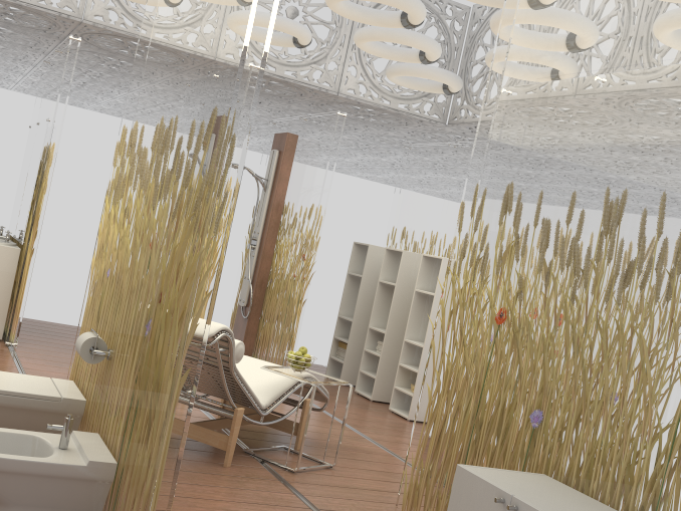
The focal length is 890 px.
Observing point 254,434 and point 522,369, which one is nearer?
point 522,369

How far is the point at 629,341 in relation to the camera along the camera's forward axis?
2.87 metres

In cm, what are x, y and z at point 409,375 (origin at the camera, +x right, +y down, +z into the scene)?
(63, 111, 825)

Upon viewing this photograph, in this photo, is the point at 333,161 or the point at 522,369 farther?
the point at 333,161

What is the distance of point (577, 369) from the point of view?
10.00ft

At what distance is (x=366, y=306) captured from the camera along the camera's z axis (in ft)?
30.2

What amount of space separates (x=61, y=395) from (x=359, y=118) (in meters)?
6.35

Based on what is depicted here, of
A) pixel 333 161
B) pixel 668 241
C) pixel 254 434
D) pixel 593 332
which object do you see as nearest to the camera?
pixel 668 241

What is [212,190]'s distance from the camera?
286 centimetres

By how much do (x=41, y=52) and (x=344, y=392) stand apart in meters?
4.91

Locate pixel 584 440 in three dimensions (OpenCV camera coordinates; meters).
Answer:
(0.79, 0.60, 2.96)

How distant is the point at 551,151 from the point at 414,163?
602 centimetres

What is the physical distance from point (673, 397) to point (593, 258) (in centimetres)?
58

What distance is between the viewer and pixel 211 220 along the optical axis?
9.40ft

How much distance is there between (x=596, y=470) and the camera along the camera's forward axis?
2886mm

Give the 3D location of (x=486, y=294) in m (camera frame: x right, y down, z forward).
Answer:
(0.57, 0.15, 3.57)

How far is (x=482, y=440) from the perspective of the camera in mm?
3420

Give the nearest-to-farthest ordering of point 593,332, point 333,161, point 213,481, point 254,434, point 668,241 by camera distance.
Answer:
point 668,241 → point 593,332 → point 213,481 → point 254,434 → point 333,161

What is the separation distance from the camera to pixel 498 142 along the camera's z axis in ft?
12.1

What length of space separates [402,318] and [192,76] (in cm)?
549

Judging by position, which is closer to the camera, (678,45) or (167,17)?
(678,45)

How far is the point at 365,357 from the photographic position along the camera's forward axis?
8.85m

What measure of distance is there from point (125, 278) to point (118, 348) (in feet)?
1.02
